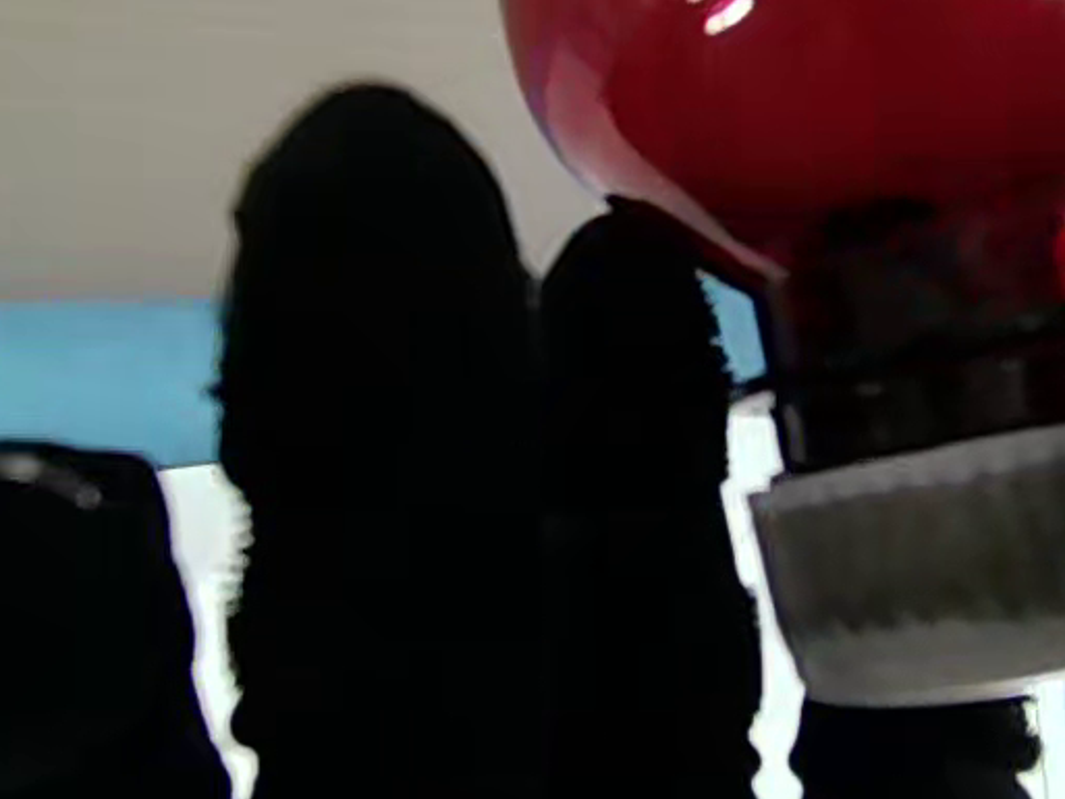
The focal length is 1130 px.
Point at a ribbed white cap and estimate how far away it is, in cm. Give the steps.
Location: (980, 563)
Edge pixels: (961, 444), (1010, 694)
Apparent span = √((1010 − 961)² + (694 − 444)²) = 255 px
Actual span ≈ 1.8 cm
Distance = focal length × actual span ÷ apparent span = 1130 × 1.8 ÷ 255 = 8.0 cm
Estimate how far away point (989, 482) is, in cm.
8.0
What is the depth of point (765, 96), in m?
0.09
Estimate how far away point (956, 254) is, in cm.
8.6
